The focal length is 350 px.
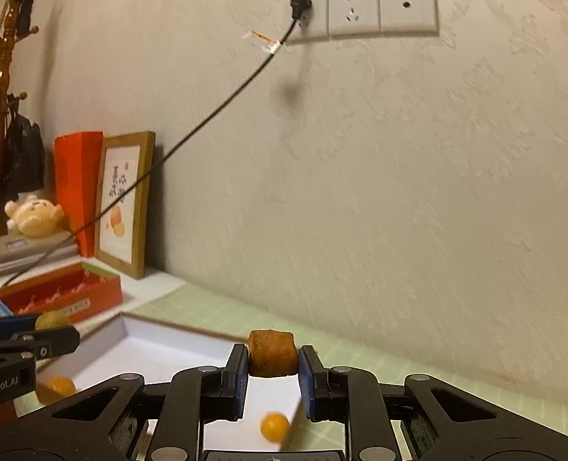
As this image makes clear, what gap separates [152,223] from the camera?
86.9cm

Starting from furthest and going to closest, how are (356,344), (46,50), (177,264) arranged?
(46,50)
(177,264)
(356,344)

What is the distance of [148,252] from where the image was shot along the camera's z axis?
2.947 feet

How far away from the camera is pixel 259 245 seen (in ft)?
2.21

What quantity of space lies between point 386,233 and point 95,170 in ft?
2.66

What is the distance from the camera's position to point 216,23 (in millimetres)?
640

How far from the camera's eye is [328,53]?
1.719 ft

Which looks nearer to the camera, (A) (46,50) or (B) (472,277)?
(B) (472,277)

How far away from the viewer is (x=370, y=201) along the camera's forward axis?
0.53 m

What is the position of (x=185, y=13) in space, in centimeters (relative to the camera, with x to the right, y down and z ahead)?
(-21.7, -50.3, 68.3)

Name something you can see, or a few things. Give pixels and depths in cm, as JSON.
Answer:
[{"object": "blocky brown fruit", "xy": [273, 352], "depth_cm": 13.2}]

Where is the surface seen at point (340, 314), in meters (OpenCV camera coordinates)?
(0.098, 0.143, 0.597)

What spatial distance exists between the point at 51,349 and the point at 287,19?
598 mm

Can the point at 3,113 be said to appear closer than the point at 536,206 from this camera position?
No

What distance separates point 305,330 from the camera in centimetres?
58.3

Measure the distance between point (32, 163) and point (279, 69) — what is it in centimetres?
112.4

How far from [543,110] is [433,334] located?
0.37m

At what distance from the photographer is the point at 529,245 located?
1.316 ft
